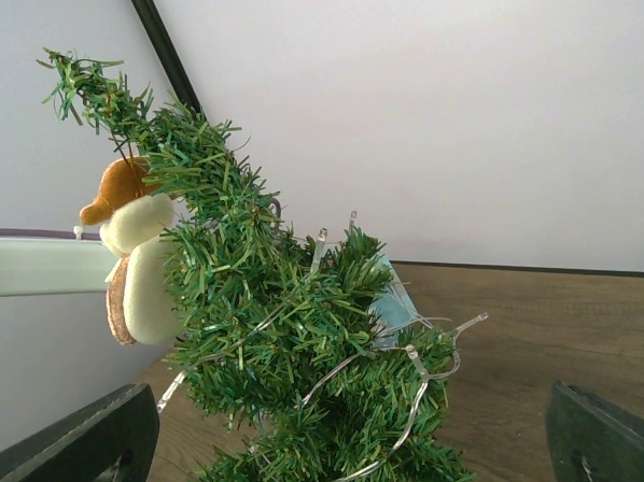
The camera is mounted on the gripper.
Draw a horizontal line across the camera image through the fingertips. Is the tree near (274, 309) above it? Yes.
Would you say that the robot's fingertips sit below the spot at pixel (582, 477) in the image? No.
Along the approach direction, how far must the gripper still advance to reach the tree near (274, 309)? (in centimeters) 11.5 cm.
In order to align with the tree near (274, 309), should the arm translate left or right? Left.
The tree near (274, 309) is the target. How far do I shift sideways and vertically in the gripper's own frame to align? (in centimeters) Left by 3.9 cm, down by 4.6 cm.
